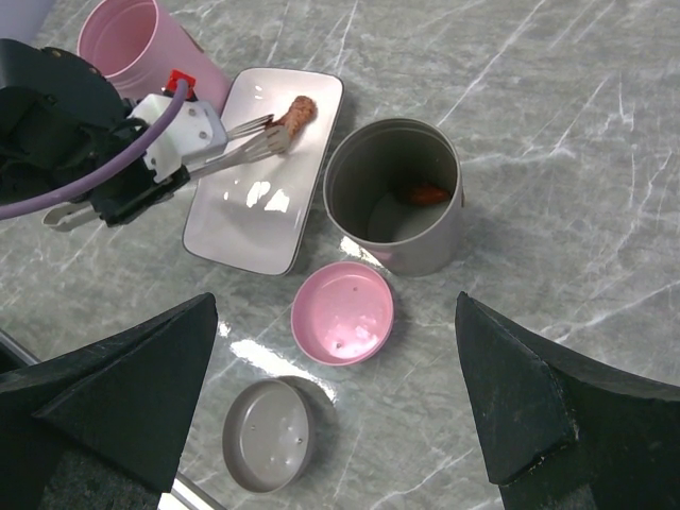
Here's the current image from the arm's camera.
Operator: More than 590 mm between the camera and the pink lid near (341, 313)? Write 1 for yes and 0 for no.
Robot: 0
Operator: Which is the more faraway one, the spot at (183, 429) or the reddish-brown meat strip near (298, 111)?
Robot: The more distant is the reddish-brown meat strip near (298, 111).
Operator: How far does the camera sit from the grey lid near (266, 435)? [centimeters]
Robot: 45.8 cm from the camera.
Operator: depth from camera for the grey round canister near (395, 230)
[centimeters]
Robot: I'd say 46.1 cm.
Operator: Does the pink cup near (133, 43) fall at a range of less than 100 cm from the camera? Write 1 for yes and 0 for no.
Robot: 1
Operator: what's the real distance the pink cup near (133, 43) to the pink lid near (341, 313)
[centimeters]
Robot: 40.4 cm
